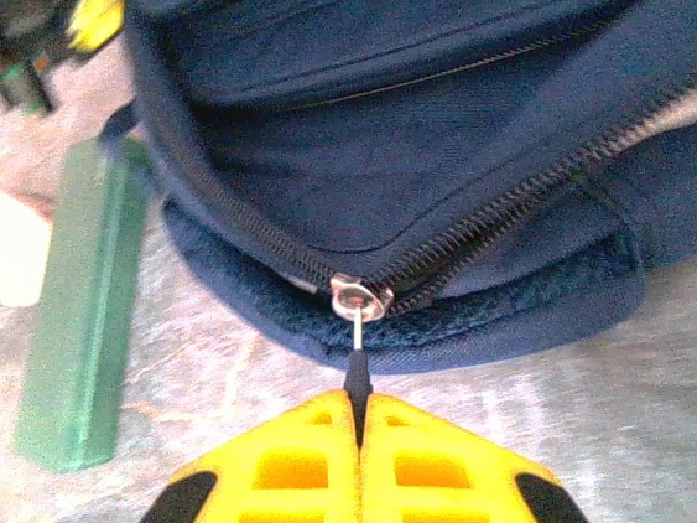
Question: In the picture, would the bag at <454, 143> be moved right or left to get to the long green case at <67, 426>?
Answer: left

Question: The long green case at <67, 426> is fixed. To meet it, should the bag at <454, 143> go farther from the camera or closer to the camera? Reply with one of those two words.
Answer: farther

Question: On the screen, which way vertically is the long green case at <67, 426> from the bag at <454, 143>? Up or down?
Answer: down

